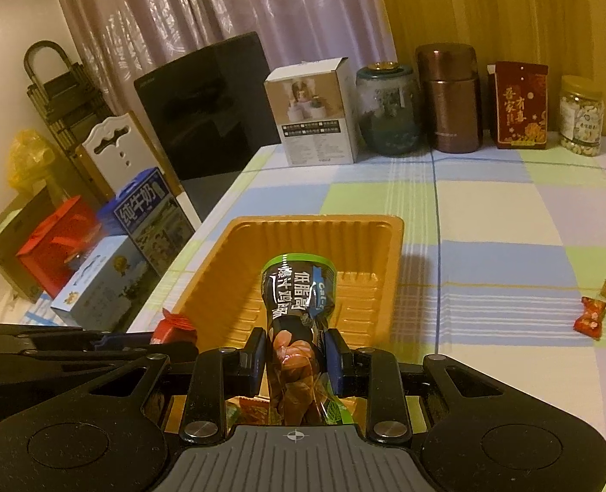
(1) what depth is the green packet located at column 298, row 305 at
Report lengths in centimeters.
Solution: 14.9
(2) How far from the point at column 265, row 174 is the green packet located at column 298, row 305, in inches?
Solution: 20.4
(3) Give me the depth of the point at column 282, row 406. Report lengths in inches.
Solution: 4.3
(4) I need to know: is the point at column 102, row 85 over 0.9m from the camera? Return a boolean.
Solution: True
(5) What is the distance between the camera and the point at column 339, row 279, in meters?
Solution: 0.376
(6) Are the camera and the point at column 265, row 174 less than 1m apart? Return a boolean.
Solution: True
